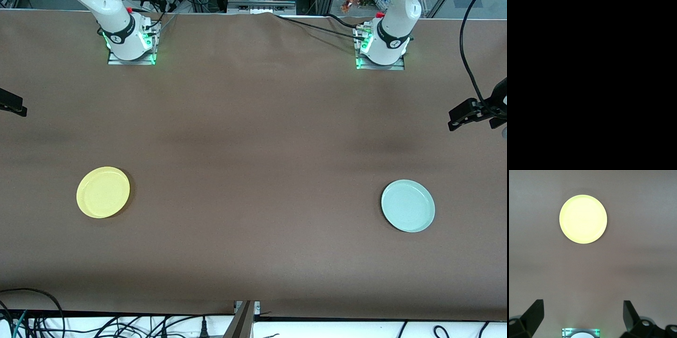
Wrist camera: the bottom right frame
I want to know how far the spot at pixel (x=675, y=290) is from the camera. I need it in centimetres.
I'd estimate 62.8 cm.
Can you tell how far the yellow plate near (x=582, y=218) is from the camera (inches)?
About 21.3 in.
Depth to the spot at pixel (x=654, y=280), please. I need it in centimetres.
Roughly 61.4 cm from the viewpoint.
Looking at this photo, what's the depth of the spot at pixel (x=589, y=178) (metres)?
Its depth is about 0.507 m.
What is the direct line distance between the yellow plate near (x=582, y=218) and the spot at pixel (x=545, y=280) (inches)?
~12.8 in
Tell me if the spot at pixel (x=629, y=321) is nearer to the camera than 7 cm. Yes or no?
No.
